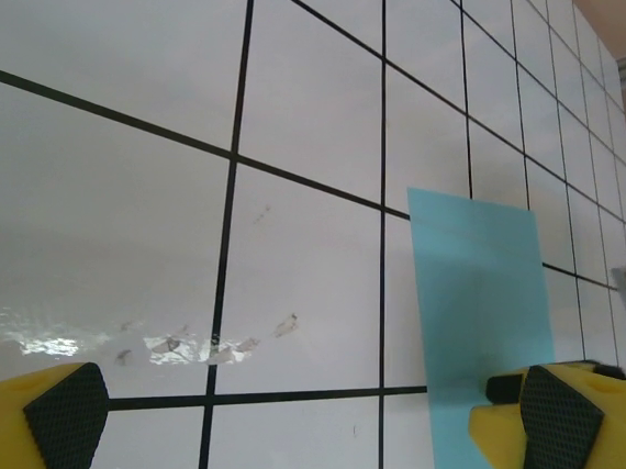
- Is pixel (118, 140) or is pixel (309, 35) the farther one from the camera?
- Pixel (309, 35).
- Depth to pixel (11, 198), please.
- 5.2 inches.
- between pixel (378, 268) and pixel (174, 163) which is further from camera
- Pixel (378, 268).
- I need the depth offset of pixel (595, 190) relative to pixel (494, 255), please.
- 7.8 inches.
